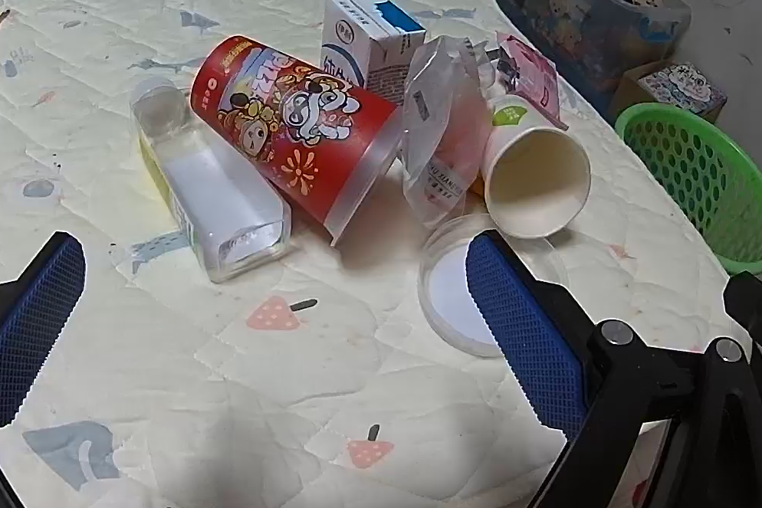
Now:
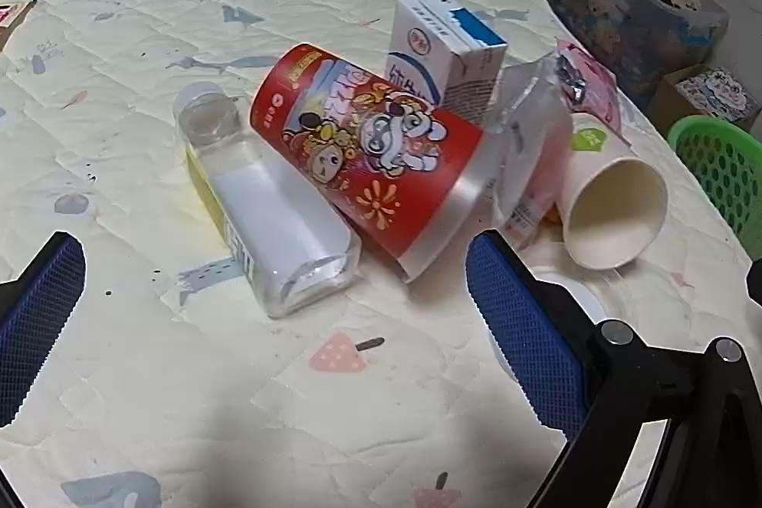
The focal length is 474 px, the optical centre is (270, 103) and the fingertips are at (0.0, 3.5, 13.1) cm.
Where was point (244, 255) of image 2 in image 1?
[189, 228]
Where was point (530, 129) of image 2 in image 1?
[435, 99]
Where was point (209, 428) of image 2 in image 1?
[157, 381]
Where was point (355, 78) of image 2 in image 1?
[280, 62]
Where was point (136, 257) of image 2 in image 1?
[95, 233]
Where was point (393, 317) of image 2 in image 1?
[327, 283]
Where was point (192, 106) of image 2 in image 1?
[145, 98]
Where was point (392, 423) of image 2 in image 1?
[324, 377]
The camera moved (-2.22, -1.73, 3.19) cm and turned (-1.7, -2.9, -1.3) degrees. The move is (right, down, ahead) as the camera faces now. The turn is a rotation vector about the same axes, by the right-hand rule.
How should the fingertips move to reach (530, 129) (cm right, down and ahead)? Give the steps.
In image 1: (435, 99)
Lens distortion: too large to triangulate
Estimated depth ≈ 18.0 cm
Right of the camera ≈ 11.1 cm
Down from the camera ≈ 1.1 cm
From the fingertips = (right, down, depth) − fingertips = (11.1, 1.1, 18.0) − (0.0, 3.5, 13.1) = (11.1, -2.4, 4.9) cm
Between the fingers? no
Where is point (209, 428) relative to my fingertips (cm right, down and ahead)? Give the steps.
In image 1: (157, 381)
Lens distortion: too large to triangulate
Estimated depth ≈ 18.0 cm
Right of the camera ≈ -2.8 cm
Down from the camera ≈ 15.1 cm
From the fingertips = (right, down, depth) − fingertips = (-2.8, 15.1, 18.0) − (0.0, 3.5, 13.1) = (-2.8, 11.6, 4.9) cm
Between the fingers? no
